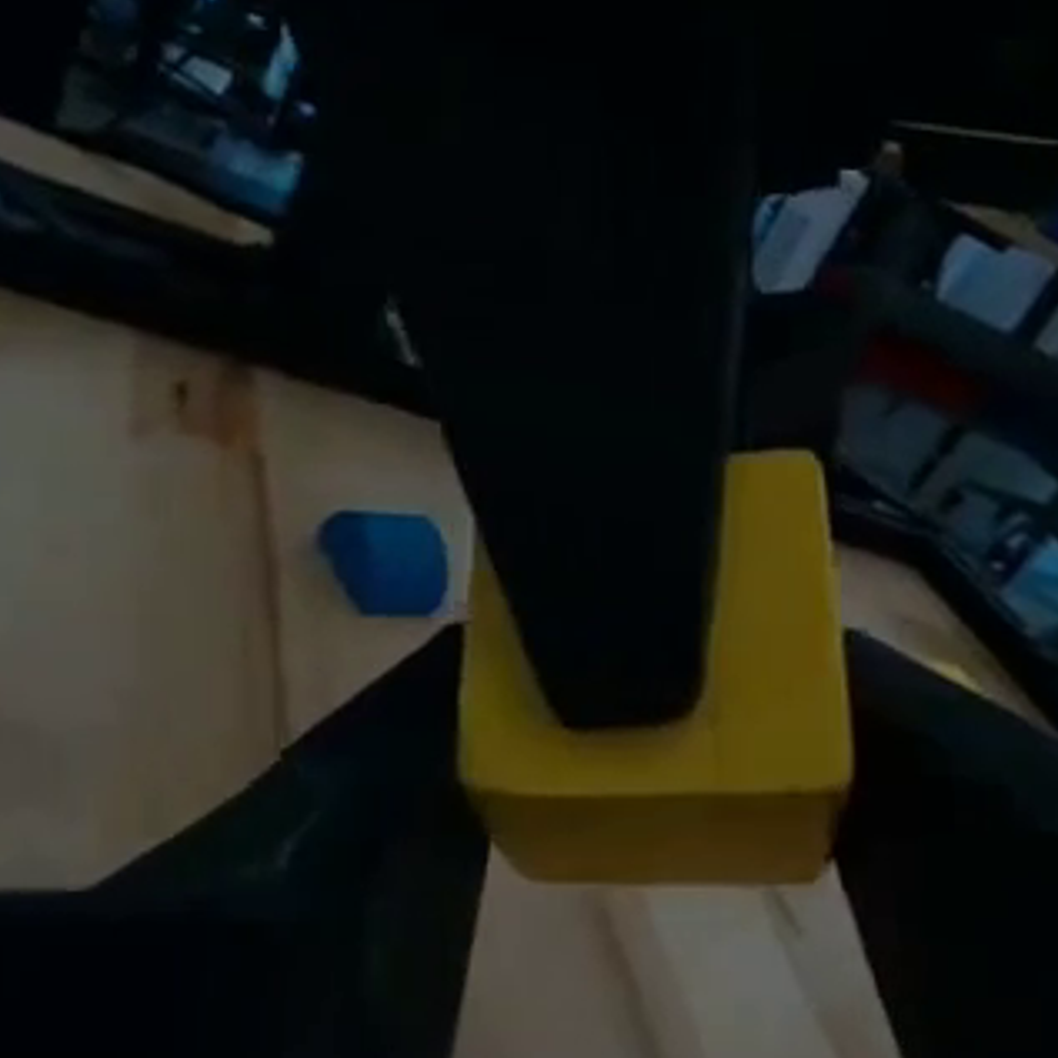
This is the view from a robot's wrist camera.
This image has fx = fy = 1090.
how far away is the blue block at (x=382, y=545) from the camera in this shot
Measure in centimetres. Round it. That's 35 cm.
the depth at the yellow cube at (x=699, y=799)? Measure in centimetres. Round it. Approximately 8 cm.
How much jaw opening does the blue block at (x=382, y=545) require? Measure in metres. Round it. I'd estimate 0.04 m.
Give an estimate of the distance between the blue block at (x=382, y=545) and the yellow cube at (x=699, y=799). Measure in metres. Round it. I get 0.27 m.
